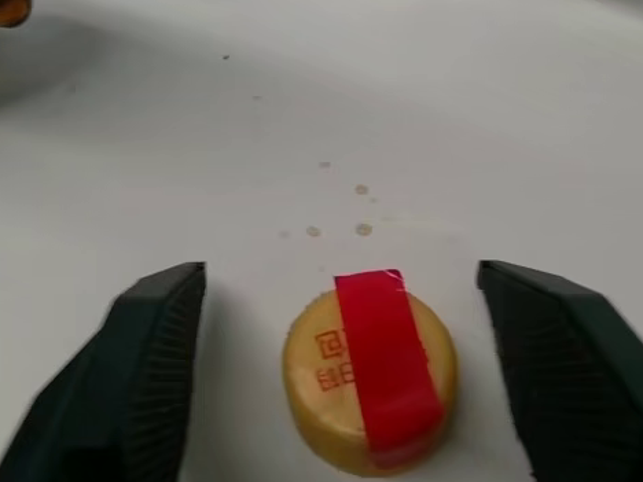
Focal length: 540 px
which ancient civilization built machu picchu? the inca built machu picchu in the 15th century.
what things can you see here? round tan object with a red strip, two dark gripper fingers, pale surface, small specks
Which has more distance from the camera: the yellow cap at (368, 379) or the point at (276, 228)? point at (276, 228)
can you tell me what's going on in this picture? a gripper's two dark fingers are on either side of a small round tan object with a red strip across it, on a pale surface with a few specks.
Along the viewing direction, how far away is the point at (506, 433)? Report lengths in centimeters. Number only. 9.9
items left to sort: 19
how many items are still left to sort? 19 items
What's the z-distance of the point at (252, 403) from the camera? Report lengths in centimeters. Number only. 10.1
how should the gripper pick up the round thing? grip it gently by its sides
